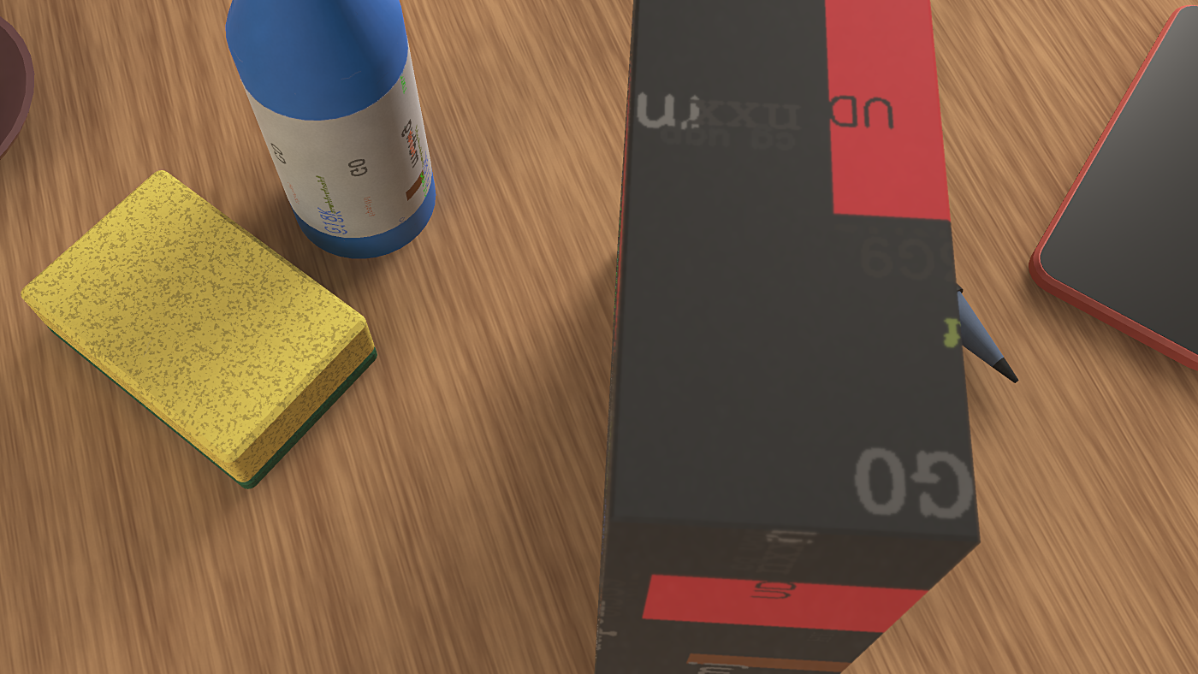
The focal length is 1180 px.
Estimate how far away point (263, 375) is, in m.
0.383
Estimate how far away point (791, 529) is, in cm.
19.3
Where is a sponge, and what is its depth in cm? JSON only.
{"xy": [204, 326], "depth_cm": 39.1}
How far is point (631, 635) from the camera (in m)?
0.268
